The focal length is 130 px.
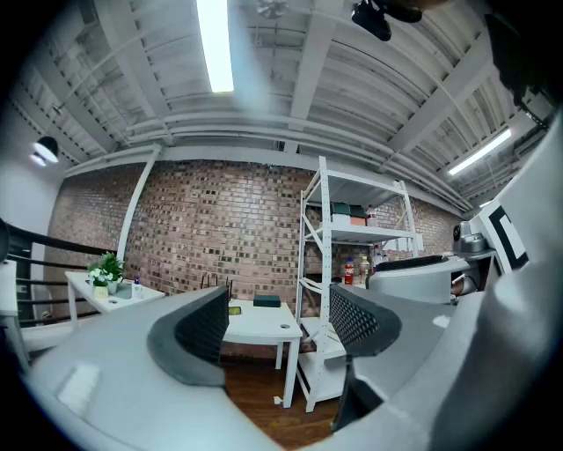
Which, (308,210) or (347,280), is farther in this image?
(308,210)

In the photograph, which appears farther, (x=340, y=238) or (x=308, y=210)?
(x=308, y=210)

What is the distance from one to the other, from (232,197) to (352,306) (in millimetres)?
1534

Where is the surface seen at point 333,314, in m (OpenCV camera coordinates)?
(0.037, 0.065, 0.080)

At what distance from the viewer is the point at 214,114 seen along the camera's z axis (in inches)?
43.04

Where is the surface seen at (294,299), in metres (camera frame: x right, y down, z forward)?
(0.133, 0.788, 1.237)

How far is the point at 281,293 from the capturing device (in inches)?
48.83

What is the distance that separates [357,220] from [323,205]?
0.30m

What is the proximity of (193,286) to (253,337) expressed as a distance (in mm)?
907

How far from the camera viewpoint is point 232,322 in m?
0.70

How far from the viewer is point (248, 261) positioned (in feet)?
4.22

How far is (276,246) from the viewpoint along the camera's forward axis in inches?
53.69

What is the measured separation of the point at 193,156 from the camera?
1507mm

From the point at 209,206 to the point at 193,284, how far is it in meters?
0.85

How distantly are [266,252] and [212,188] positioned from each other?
3.159 feet

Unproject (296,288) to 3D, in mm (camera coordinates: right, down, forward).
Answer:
(152, 674, 1271)

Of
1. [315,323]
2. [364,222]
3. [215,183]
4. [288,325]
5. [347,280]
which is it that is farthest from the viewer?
[215,183]

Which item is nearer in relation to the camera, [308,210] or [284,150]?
[308,210]

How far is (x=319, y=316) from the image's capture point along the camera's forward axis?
119.6cm

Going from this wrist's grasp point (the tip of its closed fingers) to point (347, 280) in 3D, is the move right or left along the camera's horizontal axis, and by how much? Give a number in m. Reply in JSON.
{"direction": "right", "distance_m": 0.439}

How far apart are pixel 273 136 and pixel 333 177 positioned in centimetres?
97.5

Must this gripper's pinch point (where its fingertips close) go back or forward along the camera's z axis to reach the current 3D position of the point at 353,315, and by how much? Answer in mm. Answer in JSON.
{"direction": "back", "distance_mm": 51}

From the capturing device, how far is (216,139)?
165.8 cm

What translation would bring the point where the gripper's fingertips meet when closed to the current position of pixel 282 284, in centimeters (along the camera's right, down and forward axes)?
(0.8, 57.6, 115.6)

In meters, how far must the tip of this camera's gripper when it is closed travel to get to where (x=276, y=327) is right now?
0.84

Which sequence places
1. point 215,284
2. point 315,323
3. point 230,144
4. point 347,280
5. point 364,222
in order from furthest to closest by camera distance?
1. point 230,144
2. point 215,284
3. point 315,323
4. point 364,222
5. point 347,280

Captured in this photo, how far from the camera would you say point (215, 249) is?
4.155ft
